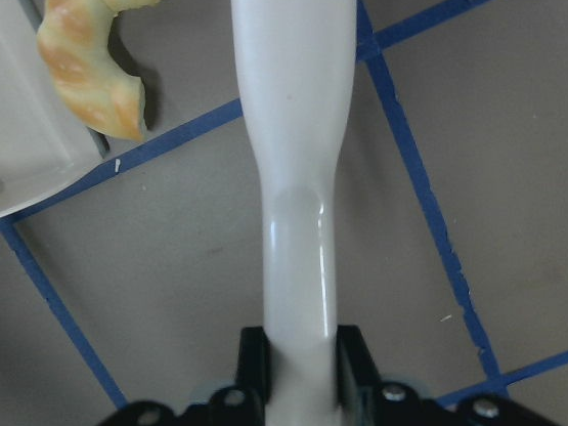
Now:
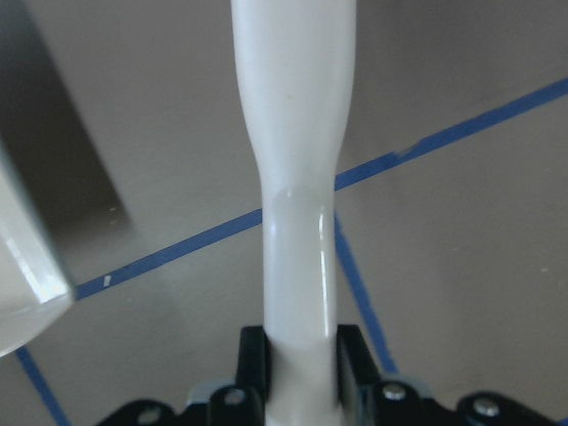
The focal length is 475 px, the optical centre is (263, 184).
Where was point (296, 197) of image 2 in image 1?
moved
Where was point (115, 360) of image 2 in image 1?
[130, 261]
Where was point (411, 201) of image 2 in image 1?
[484, 57]
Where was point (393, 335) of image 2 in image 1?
[455, 226]
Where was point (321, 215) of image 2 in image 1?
moved
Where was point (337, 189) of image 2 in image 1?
[393, 44]
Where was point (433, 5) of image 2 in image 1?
out of view
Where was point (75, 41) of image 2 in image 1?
out of view
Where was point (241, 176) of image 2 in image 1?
hidden
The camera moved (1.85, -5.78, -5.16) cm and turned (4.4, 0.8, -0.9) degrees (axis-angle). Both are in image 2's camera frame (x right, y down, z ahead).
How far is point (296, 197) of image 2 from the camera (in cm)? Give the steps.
Same point in image 1: it moved, so can't triangulate
Estimated depth ≈ 14.6 cm
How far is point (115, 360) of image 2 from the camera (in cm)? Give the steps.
Same point in image 1: (130, 261)
Lens distortion: small
Corrected for the turn = (130, 261) rotated by (-4.4, -0.8, 0.9) degrees = (119, 297)
Disparity in y = 297 − 360 = -63 px
Pixels from centre = 297 − 184 = 113 px
Depth = (focal length × move down − pixels from centre × move ahead) ÷ disparity = (475 × (-5.78) − 113 × (-5.16)) ÷ (-63) = (-2745.5 − (-583.08)) ÷ (-63) = -2162.42 ÷ (-63) = 34.3 cm
